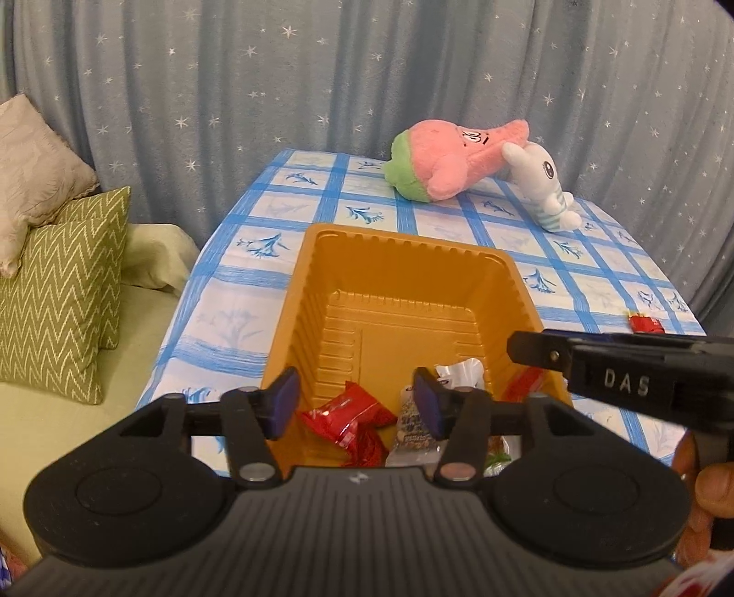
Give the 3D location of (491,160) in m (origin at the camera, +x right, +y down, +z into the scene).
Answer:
(0.212, -0.204, 0.484)

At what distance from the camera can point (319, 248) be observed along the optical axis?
319 mm

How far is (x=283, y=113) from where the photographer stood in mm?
667

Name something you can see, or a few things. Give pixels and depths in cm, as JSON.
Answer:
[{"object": "white wrapper", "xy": [459, 372], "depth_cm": 26.6}, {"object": "white rabbit plush", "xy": [546, 188], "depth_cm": 46.1}, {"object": "orange tray", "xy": [404, 257], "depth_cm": 33.5}, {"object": "dark seed bar packet", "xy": [411, 430], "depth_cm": 21.5}, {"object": "pink plush", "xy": [450, 166], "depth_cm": 45.6}]

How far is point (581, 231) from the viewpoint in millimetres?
559

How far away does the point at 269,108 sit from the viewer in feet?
2.162

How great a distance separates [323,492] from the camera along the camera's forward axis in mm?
55

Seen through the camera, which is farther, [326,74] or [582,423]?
[326,74]

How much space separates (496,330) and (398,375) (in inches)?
4.16

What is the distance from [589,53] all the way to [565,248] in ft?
1.501

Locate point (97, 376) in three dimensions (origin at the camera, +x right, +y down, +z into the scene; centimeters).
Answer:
(-53.0, 17.4, 53.2)

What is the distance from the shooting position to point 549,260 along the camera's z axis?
45.6 centimetres

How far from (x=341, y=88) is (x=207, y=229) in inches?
19.72

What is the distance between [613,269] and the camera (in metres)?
0.468

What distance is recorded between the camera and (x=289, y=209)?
472 mm

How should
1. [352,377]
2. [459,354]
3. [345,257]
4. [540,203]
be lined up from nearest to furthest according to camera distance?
[352,377] → [459,354] → [345,257] → [540,203]

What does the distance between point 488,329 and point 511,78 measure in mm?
551

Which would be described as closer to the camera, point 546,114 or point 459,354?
point 459,354
